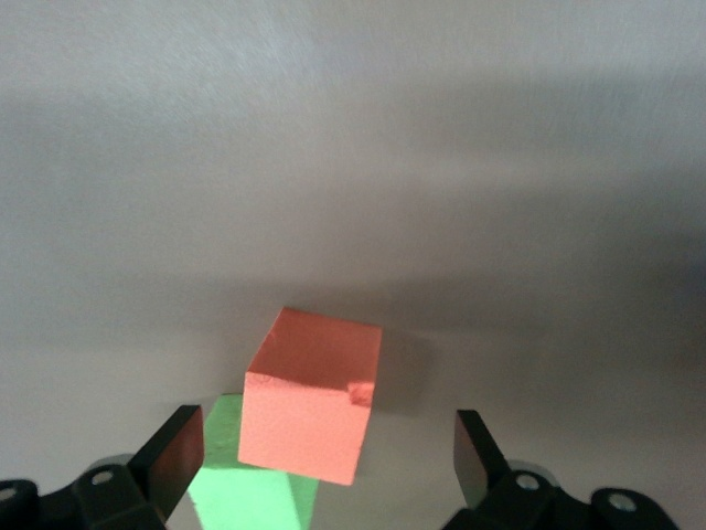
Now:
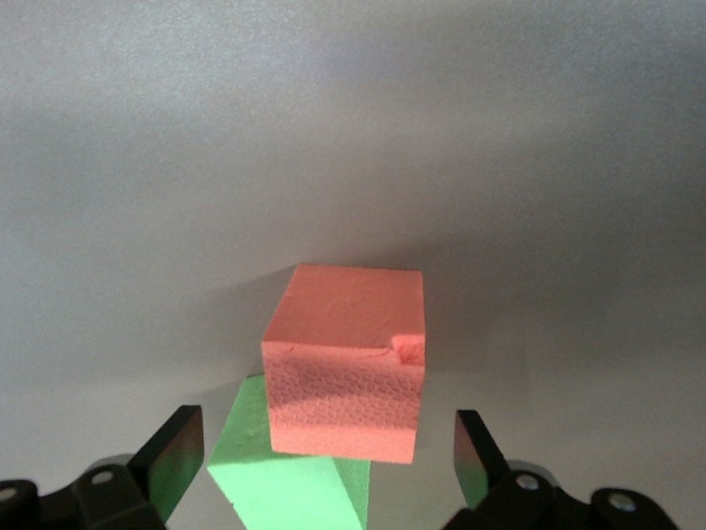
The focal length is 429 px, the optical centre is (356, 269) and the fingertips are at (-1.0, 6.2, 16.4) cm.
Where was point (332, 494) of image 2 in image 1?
[281, 505]
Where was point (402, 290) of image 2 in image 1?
[362, 343]
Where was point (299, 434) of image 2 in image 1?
[262, 450]
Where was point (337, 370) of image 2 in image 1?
[301, 402]
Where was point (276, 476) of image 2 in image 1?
[236, 483]
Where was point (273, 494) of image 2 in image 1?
[231, 498]
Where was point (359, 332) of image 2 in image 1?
[322, 374]
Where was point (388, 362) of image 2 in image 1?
[342, 401]
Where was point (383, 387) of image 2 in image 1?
[336, 420]
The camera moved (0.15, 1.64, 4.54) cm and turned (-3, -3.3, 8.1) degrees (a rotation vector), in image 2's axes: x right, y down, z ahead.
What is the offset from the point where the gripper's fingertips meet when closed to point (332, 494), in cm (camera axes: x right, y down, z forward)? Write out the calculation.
Same point in image 1: (281, 505)
Lens distortion: small
Without the rotation = (281, 505) rotated by (3, 3.3, -8.1) degrees = (339, 481)
Parallax in y = 481 − 494 = -13 px
Pixels from centre = 481 − 269 = 212 px
Depth = (focal length × move down − pixels from centre × move ahead) ÷ parallax = (429 × 1.64 − 212 × 4.54) ÷ (-13) = (703.56 − 962.48) ÷ (-13) = -258.92 ÷ (-13) = 19.9 cm
Right of the camera = (x − centre x) × depth ÷ focal length = (332 − 356) × 19.9 ÷ 429 = -1.1 cm
Down from the camera = (y − centre y) × depth ÷ focal length = (494 − 269) × 19.9 ÷ 429 = 10.4 cm
Offset = (right, down, depth) − fingertips = (-1.1, 10.4, 19.9) − (-1.0, 6.2, 16.4) = (-0.1, 4.2, 3.5) cm
Between the fingers? no
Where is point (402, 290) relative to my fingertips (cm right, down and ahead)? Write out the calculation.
Same point in image 1: (362, 343)
Lens distortion: small
Without the rotation = (362, 343) rotated by (3, 3.3, -8.1) degrees = (395, 317)
Parallax in y = 317 − 290 = 27 px
Pixels from centre = 317 − 269 = 48 px
Depth = (focal length × move down − pixels from centre × move ahead) ÷ parallax = (429 × 1.64 − 48 × 4.54) ÷ 27 = (703.56 − 217.92) ÷ 27 = 485.64 ÷ 27 = 18.0 cm
Right of the camera = (x − centre x) × depth ÷ focal length = (402 − 356) × 18.0 ÷ 429 = 1.9 cm
Down from the camera = (y − centre y) × depth ÷ focal length = (290 − 269) × 18.0 ÷ 429 = 0.9 cm
Offset = (right, down, depth) − fingertips = (1.9, 0.9, 18.0) − (-1.0, 6.2, 16.4) = (2.9, -5.3, 1.6) cm
Between the fingers? no
